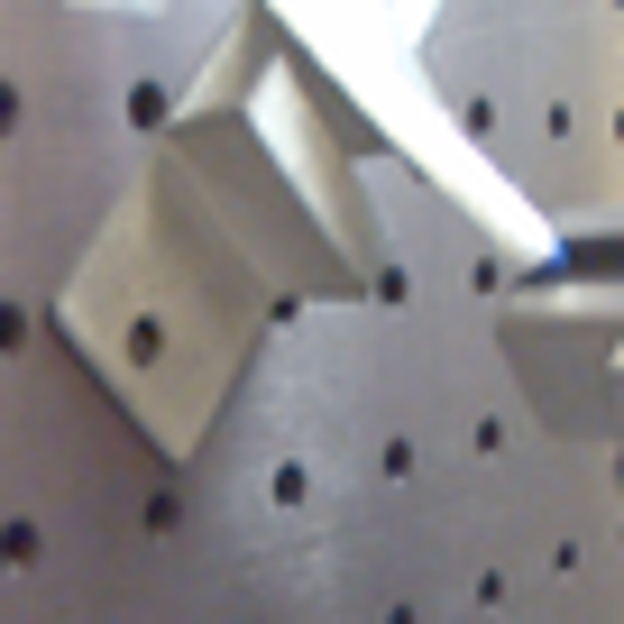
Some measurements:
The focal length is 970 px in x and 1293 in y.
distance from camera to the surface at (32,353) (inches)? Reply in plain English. Roughly 5.5 inches from the viewpoint.
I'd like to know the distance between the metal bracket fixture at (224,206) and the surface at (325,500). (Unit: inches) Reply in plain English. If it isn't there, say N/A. roughly 1.8 inches
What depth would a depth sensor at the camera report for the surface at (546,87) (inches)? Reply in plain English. 8.0 inches or so.
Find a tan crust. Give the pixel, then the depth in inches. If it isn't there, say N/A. N/A
